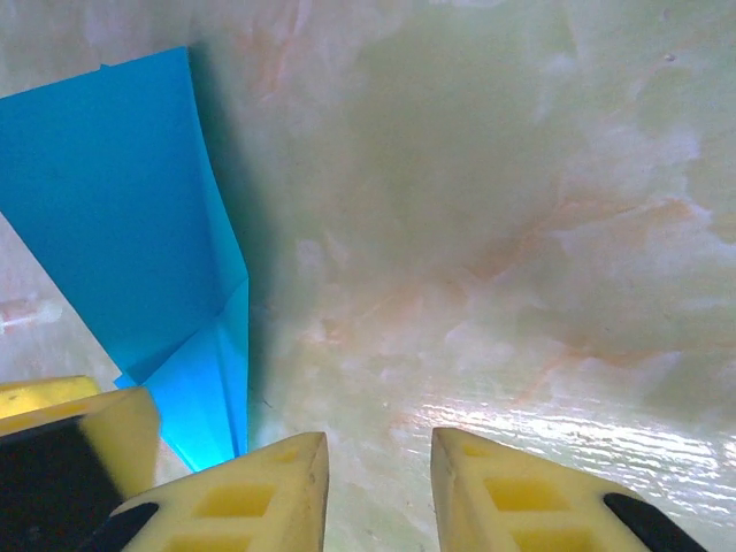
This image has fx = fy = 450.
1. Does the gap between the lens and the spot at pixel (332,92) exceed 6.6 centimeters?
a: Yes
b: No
a
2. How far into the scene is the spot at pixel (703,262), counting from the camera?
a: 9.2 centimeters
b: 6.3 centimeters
a
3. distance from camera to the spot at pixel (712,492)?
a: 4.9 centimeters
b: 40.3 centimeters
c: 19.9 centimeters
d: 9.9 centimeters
d
